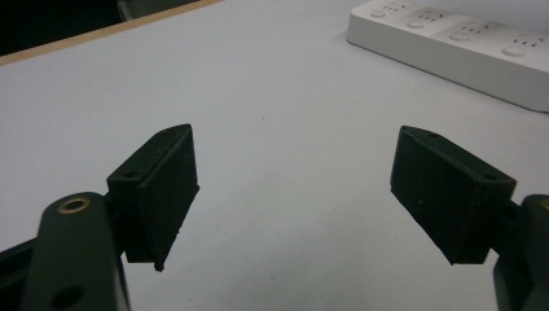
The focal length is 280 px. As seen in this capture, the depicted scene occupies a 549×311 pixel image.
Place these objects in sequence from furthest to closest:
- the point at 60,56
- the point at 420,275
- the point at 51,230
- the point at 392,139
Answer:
the point at 60,56, the point at 392,139, the point at 420,275, the point at 51,230

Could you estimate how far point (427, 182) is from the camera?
8.9 cm

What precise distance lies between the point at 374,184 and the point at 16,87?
38.9cm

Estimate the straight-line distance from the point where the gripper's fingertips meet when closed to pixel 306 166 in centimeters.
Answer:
9.0

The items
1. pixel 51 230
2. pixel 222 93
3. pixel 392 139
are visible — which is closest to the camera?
pixel 51 230

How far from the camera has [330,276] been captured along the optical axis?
14.5 cm

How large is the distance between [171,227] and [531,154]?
0.233m

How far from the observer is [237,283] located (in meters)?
0.147

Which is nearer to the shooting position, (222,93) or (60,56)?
(222,93)

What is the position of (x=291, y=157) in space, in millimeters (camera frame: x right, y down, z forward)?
(13, 1, 208)

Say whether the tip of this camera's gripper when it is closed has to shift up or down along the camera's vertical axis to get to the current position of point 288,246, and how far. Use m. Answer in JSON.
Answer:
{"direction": "down", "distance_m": 0.050}

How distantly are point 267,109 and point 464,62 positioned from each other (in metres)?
0.176

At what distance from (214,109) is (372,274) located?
0.609 feet

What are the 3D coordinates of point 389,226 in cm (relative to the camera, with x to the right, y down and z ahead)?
(6.6, 4.1, 16.3)

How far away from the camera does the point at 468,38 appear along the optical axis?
9.75 inches

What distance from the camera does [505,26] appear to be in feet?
0.844

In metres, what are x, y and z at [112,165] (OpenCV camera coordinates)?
(-0.126, 0.007, 0.216)

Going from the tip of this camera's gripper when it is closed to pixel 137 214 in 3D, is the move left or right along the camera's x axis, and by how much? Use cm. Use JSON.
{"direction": "left", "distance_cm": 4.5}

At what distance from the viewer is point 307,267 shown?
0.150 m

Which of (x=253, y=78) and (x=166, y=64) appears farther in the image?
(x=166, y=64)

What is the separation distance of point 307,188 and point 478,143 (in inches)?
5.15

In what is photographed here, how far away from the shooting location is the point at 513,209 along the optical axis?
74 millimetres

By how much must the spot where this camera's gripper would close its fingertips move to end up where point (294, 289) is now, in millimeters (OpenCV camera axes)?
(0, 66, 31)

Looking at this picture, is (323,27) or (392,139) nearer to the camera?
(392,139)

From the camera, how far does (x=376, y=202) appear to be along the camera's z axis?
175 millimetres

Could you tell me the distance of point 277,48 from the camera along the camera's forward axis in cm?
33.4

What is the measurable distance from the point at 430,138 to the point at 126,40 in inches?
16.18
